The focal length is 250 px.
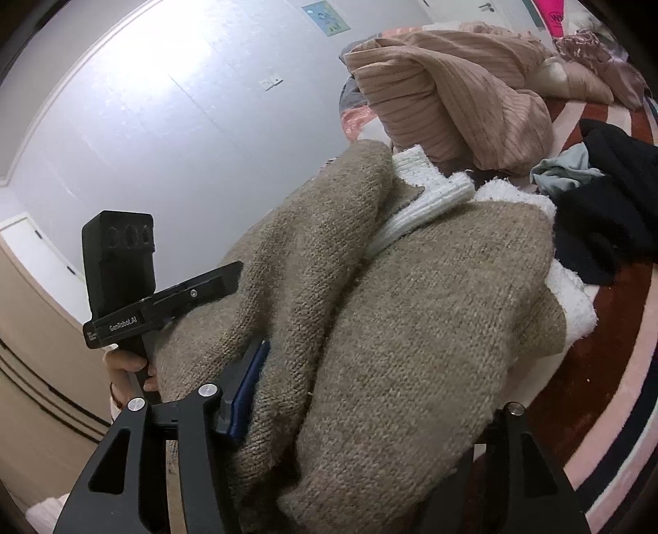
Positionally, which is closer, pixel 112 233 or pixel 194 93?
pixel 112 233

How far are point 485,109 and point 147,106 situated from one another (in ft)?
6.668

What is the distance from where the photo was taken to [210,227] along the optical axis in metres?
1.751

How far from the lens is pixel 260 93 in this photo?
1.466 metres

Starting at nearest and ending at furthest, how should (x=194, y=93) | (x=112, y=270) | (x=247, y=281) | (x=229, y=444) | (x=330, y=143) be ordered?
(x=229, y=444) → (x=247, y=281) → (x=112, y=270) → (x=194, y=93) → (x=330, y=143)

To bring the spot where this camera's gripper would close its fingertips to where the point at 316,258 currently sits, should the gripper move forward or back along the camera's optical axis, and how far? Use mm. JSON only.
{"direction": "back", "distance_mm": 20}

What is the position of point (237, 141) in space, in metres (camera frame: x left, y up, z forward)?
(0.617, 1.001, 1.570)

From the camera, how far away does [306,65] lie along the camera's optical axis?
4.837 ft

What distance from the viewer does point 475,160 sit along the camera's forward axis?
0.942 feet

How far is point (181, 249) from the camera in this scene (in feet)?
5.644

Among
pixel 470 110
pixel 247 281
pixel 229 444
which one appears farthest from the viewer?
pixel 470 110

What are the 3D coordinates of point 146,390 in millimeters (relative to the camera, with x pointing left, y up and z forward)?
(160, -102, 173)

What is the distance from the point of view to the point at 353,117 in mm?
612

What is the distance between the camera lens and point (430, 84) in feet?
0.722

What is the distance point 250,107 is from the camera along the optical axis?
1.494 m

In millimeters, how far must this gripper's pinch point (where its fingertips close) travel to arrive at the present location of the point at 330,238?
57

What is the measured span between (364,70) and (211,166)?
5.530 ft

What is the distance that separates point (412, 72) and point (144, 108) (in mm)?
1956

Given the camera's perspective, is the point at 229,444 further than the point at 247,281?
No

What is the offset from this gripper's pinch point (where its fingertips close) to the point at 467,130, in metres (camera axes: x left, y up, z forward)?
(-0.187, 0.229, 0.118)

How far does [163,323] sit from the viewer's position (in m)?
0.140

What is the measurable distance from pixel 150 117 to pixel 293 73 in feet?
3.712

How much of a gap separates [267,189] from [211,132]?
2.091 ft

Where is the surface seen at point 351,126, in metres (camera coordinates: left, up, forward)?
(-0.080, 0.425, 0.611)

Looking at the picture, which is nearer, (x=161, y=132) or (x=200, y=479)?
(x=200, y=479)

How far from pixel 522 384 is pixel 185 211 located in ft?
6.485

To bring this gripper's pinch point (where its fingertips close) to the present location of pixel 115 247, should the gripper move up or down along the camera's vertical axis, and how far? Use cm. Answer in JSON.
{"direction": "up", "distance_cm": 6.4}
